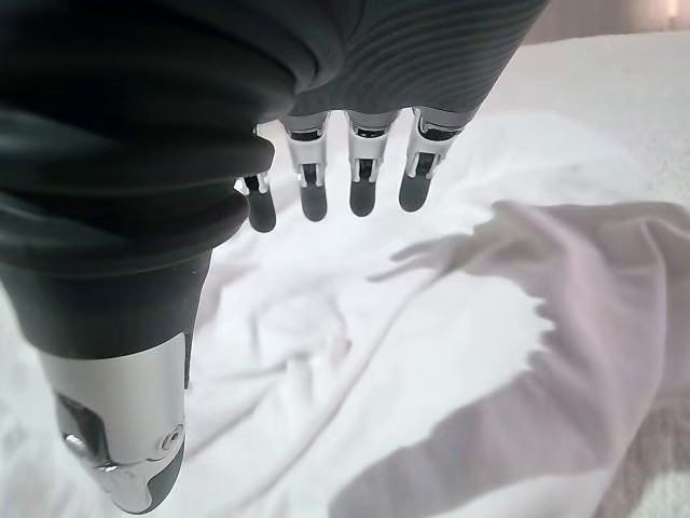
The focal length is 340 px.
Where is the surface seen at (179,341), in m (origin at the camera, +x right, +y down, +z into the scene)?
(-0.032, 0.014, 0.072)

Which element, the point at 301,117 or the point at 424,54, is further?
the point at 301,117

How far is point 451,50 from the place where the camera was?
0.303 ft

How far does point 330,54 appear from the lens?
0.259 ft

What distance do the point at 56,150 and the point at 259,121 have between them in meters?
0.040

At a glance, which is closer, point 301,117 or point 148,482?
point 148,482

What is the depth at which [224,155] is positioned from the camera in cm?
6.3

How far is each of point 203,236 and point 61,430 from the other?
0.054m

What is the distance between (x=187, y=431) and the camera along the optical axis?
0.192m

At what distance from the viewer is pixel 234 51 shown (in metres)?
0.060

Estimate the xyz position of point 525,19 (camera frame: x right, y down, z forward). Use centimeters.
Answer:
(5.0, -6.5, 8.5)

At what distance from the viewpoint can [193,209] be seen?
0.060 m

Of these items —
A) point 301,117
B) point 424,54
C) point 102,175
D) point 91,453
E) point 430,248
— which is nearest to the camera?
point 102,175

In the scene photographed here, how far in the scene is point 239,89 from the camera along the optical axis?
63 millimetres

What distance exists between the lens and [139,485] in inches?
3.35

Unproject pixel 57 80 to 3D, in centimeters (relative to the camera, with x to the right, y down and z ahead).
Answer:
(-3.6, -2.5, 4.3)

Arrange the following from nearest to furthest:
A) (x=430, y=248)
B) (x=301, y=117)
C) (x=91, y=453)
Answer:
(x=91, y=453) < (x=301, y=117) < (x=430, y=248)

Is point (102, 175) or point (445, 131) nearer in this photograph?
point (102, 175)

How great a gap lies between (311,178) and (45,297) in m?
0.109

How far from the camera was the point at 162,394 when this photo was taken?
0.073 meters

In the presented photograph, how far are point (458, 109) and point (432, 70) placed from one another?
27mm

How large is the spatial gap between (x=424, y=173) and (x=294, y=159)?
0.064 metres

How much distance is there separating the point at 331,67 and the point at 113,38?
2.07 inches
